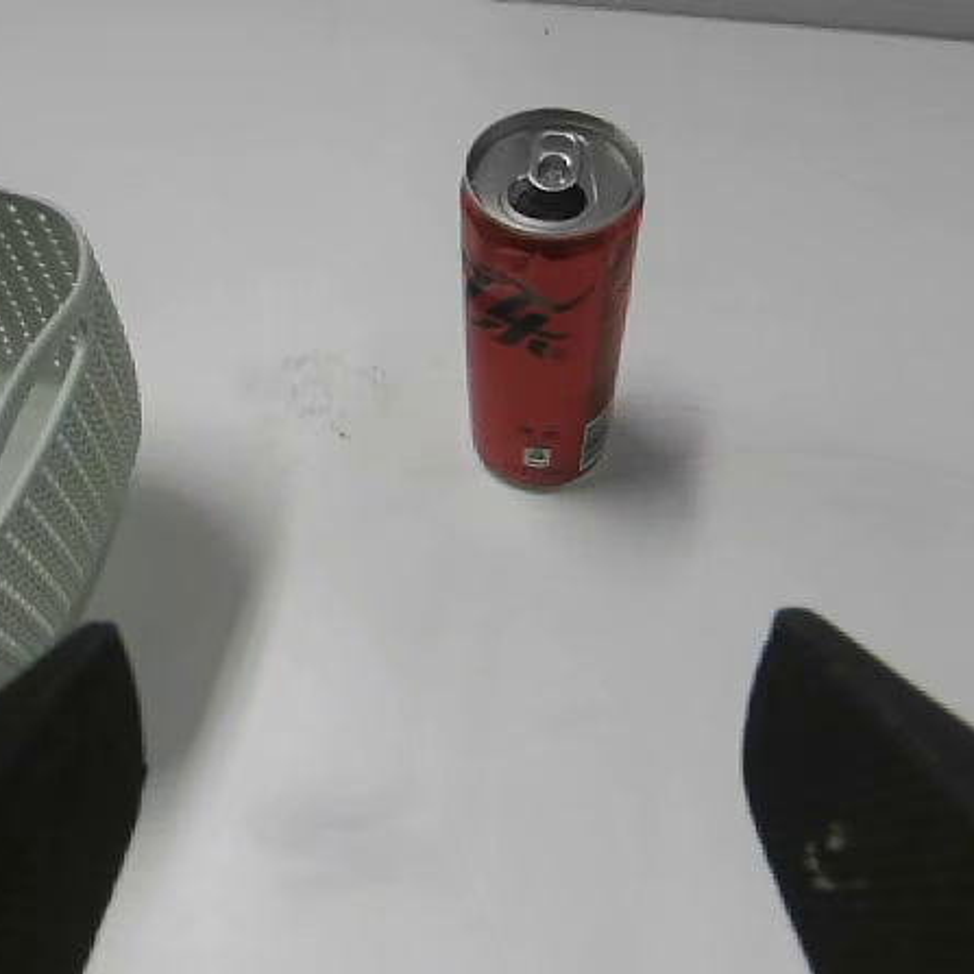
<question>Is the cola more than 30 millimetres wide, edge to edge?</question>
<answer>Yes.</answer>
